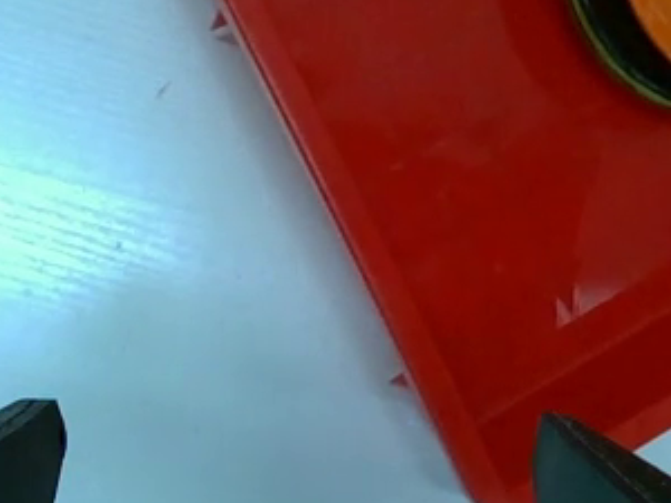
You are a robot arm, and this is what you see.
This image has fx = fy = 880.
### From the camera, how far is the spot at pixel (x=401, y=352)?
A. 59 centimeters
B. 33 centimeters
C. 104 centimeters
B

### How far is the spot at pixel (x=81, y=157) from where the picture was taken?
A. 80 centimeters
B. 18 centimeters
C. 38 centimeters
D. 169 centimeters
C

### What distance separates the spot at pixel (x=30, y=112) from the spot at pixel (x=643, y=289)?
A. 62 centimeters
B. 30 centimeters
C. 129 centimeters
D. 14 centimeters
B

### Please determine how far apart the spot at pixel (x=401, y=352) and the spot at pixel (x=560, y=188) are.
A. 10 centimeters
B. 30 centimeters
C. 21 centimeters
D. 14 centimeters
D

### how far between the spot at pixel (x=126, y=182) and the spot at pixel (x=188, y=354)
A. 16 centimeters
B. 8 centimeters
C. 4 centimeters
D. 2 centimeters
B

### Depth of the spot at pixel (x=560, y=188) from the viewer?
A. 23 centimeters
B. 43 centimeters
B

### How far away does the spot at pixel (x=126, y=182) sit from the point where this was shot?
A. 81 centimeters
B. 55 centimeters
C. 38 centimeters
C

